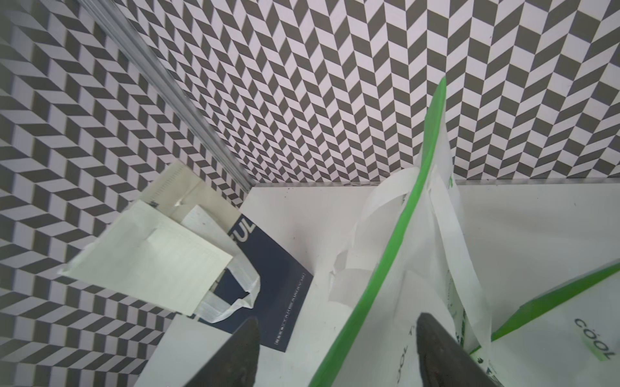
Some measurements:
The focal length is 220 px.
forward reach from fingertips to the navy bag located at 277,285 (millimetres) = 189
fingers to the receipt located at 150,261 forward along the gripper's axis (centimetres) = 9
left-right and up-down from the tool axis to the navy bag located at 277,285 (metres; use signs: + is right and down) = [-0.08, 0.18]
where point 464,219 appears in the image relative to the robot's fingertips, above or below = above
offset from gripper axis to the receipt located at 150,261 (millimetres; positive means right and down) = [-168, 49]
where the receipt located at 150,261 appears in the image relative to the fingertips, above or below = above
